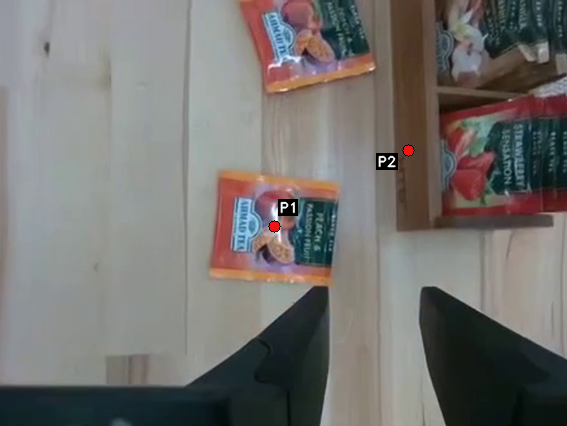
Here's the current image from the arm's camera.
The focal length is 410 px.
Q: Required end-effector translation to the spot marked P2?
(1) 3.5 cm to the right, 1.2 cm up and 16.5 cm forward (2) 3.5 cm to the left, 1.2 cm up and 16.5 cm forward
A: 1
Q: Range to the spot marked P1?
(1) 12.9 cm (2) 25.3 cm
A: 2
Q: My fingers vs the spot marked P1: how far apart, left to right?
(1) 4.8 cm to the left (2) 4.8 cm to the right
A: 1
